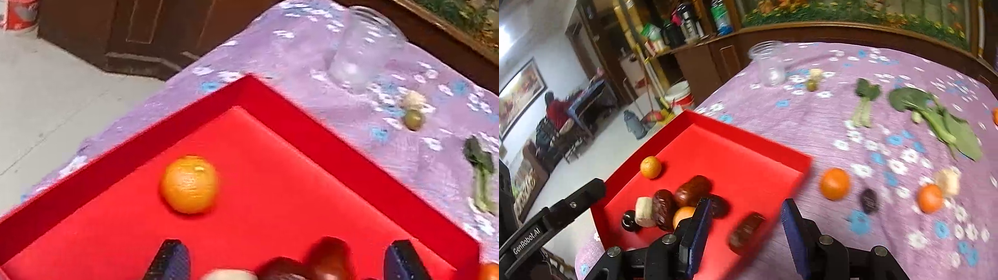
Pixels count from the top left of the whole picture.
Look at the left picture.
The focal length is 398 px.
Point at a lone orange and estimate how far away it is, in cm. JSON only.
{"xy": [190, 184], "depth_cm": 20.9}
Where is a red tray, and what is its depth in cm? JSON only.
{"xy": [44, 225], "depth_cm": 16.5}
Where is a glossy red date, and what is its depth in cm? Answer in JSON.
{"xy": [332, 268], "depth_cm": 20.8}
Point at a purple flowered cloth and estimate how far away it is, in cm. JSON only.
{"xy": [425, 160], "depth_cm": 41.1}
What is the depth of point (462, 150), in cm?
48.0
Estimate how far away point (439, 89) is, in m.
0.624
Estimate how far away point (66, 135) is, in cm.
120.1
